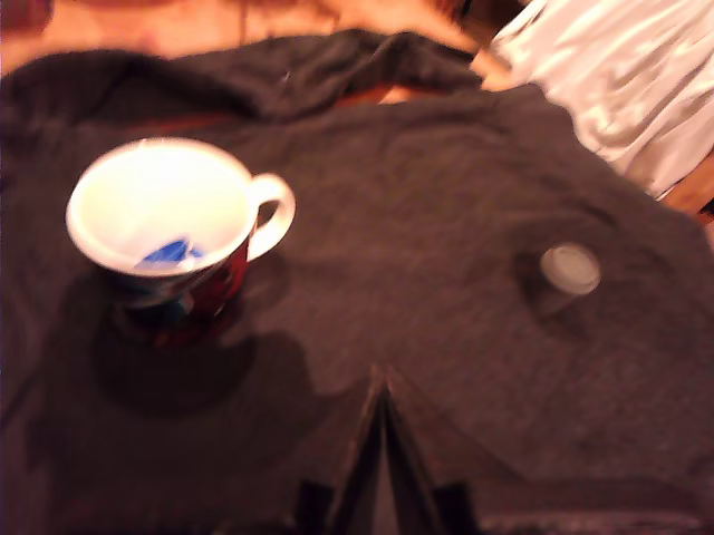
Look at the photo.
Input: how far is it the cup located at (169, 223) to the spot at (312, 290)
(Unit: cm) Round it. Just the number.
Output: 9
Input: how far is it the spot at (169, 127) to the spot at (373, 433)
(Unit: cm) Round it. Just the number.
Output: 35
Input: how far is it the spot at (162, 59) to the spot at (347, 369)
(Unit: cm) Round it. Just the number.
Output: 26
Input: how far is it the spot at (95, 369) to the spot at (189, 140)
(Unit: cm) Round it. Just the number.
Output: 18
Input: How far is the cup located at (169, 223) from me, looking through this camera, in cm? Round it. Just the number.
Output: 28
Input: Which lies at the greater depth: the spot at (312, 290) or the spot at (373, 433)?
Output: spot at (312, 290)
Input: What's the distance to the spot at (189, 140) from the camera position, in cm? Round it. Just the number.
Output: 37
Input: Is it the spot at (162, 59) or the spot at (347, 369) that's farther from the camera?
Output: spot at (162, 59)
